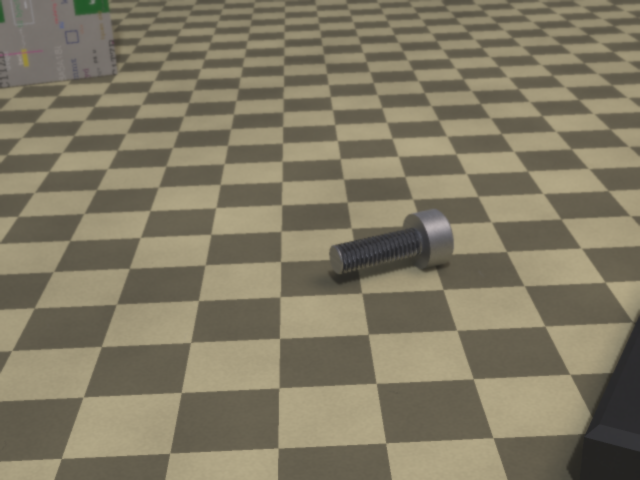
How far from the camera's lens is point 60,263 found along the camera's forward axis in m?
0.260

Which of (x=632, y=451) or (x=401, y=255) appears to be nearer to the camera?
(x=632, y=451)

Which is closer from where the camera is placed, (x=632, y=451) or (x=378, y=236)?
(x=632, y=451)

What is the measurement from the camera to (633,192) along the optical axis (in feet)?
0.965

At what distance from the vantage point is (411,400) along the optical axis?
19.2 cm

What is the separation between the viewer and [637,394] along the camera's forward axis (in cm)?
16.7

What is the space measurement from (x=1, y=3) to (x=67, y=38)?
3.4cm

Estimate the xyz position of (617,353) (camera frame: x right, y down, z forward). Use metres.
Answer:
(0.067, 0.026, 0.206)

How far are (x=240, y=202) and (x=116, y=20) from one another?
13.48 inches

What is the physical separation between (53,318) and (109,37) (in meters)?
0.254

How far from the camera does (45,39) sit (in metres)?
0.441

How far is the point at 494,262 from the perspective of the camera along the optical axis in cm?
25.1

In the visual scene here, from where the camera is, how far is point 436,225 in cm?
24.2

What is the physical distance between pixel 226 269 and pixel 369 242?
0.137ft

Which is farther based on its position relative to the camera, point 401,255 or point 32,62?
point 32,62

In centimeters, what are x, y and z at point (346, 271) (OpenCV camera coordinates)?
(0.7, 0.8, 23.8)

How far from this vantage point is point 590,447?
160mm
